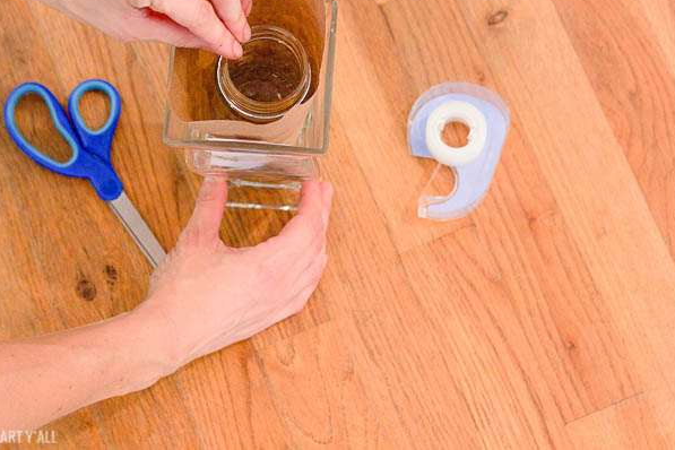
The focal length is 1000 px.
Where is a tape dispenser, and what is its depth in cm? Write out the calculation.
Location: (463, 157)
Edge pixels: (450, 218), (464, 83)
Apparent size = √((464 − 450)² + (218 − 83)²) = 136 px
True size ≈ 9.6 cm
Distance from the camera = focal length × true size ÷ apparent size = 1000 × 9.6 ÷ 136 = 70.6 cm
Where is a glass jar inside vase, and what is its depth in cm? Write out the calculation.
Location: (265, 76)
Edge pixels: (235, 113), (295, 37)
Apparent size = √((295 − 235)² + (113 − 37)²) = 97 px
True size ≈ 5.7 cm
Distance from the camera = focal length × true size ÷ apparent size = 1000 × 5.7 ÷ 97 = 58.8 cm
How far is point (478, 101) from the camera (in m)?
0.716
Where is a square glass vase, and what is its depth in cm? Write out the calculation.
Location: (262, 158)
Edge pixels: (199, 174), (330, 100)
Apparent size = √((330 − 199)² + (174 − 100)²) = 150 px
True size ≈ 9.3 cm
Distance from the camera = focal length × true size ÷ apparent size = 1000 × 9.3 ÷ 150 = 62.0 cm
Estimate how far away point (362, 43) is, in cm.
71.9
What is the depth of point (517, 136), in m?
0.713
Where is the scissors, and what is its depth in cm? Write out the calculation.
Location: (87, 154)
Edge pixels: (33, 84), (164, 256)
Apparent size = √((164 − 33)² + (256 − 84)²) = 216 px
True size ≈ 14.8 cm
Distance from the camera = focal length × true size ÷ apparent size = 1000 × 14.8 ÷ 216 = 68.5 cm
